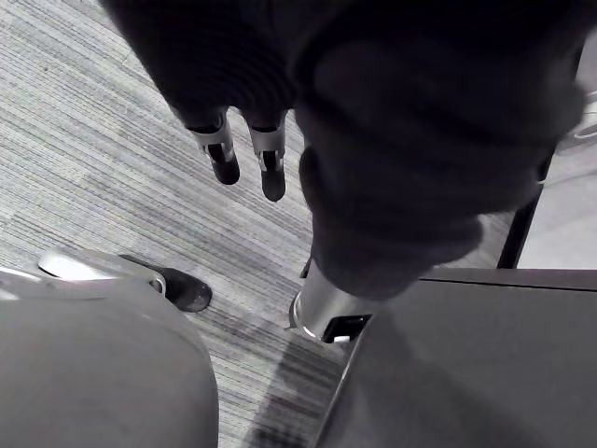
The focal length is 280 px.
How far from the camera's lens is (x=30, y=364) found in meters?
0.108

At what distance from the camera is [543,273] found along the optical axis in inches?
9.08

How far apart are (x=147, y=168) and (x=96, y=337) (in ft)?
1.667

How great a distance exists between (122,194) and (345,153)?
23.91 inches

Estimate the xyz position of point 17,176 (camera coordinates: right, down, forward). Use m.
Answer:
(-0.519, -0.105, 0.505)

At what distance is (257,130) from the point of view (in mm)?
145

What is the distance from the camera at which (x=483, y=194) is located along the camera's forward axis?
0.200ft

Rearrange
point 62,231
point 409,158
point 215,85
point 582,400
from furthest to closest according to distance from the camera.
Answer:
point 62,231 > point 582,400 > point 215,85 > point 409,158

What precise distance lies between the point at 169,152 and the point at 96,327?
1.673 feet

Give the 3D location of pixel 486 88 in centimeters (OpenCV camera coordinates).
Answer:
(3.1, -2.5, 4.8)

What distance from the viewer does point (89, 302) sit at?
17.1 cm

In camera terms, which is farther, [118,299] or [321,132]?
[118,299]

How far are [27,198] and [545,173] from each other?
1.244 m

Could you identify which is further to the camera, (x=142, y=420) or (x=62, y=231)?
(x=62, y=231)

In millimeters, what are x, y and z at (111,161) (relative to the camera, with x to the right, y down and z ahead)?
(-374, -140, 546)

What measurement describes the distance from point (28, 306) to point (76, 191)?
49.2 cm

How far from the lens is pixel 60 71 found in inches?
20.94

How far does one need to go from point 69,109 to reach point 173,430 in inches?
25.58

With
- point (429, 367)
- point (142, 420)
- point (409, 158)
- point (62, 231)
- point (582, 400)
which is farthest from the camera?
point (62, 231)

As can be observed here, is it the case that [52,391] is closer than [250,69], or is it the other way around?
[250,69]

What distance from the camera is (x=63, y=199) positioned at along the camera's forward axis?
1.713ft

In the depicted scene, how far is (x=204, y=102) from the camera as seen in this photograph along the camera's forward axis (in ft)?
0.296

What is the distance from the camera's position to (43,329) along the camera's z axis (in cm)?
12.8
